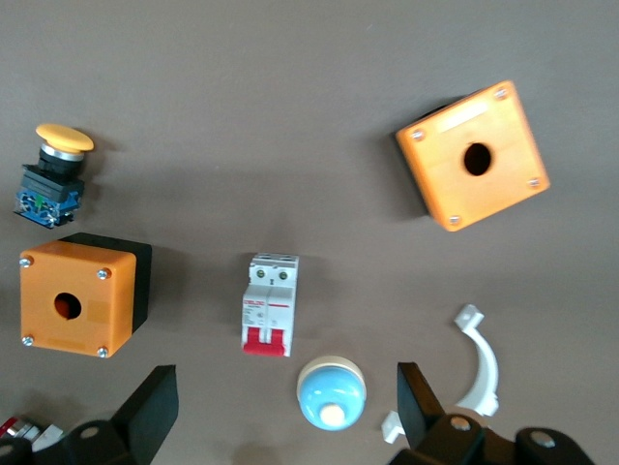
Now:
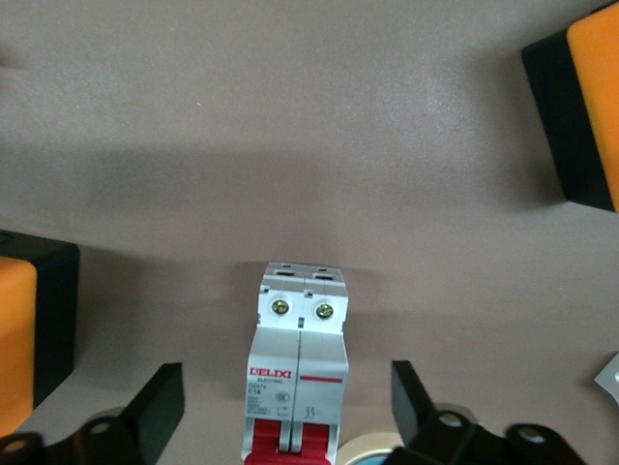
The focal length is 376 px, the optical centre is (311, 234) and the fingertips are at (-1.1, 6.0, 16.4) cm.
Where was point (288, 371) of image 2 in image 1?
[263, 301]
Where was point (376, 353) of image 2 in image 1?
[323, 305]
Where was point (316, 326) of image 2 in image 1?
[279, 284]
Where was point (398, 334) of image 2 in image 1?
[336, 294]
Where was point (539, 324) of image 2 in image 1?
[418, 287]
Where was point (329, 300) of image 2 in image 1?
[285, 270]
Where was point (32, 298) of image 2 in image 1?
[133, 273]
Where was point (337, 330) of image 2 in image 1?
[290, 285]
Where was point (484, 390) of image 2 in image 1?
[389, 329]
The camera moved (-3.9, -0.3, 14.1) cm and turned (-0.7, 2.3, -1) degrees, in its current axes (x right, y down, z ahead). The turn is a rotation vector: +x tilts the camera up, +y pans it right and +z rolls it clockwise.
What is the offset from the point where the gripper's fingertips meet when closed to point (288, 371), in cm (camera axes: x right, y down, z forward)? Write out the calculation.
Same point in image 1: (263, 301)
Lens distortion: small
With the camera's turn undone = (263, 301) rotated by (0.7, -2.3, 1) degrees = (247, 296)
Parallax in y = 296 - 371 = -75 px
Pixels from centre = 296 - 234 = 62 px
Depth = (focal length · move down - pixels from centre · move ahead) / parallax = (376 · (-0.3) - 62 · 14.1) / (-75) = (-112.8 - 874.2) / (-75) = -987 / (-75) = 13.2 cm
Right of the camera = (x - centre x) · depth / focal length = (288 - 311) · 13.2 / 376 = -0.8 cm
Down from the camera = (y - centre y) · depth / focal length = (371 - 234) · 13.2 / 376 = 4.8 cm
Offset = (right, down, depth) - fingertips = (-0.8, 4.8, 13.2) - (-1.1, 6.0, 16.4) = (0.3, -1.2, -3.2) cm
Between the fingers? maybe
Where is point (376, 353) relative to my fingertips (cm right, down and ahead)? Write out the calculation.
Same point in image 1: (323, 305)
Lens distortion: small
With the camera's turn undone = (323, 305) rotated by (0.7, -2.3, 1) degrees = (307, 300)
Parallax in x = 307 - 376 = -69 px
Pixels from centre = 307 - 311 = -4 px
Depth = (focal length · move right - pixels from centre · move ahead) / parallax = (376 · (-3.9) - (-4) · 14.1) / (-69) = (-1466.4 - (-56.4)) / (-69) = -1410 / (-69) = 20.4 cm
Right of the camera = (x - centre x) · depth / focal length = (376 - 311) · 20.4 / 376 = 3.5 cm
Down from the camera = (y - centre y) · depth / focal length = (353 - 234) · 20.4 / 376 = 6.5 cm
Offset = (right, down, depth) - fingertips = (3.5, 6.5, 20.4) - (-1.1, 6.0, 16.4) = (4.6, 0.5, 4.0) cm
Between the fingers? no
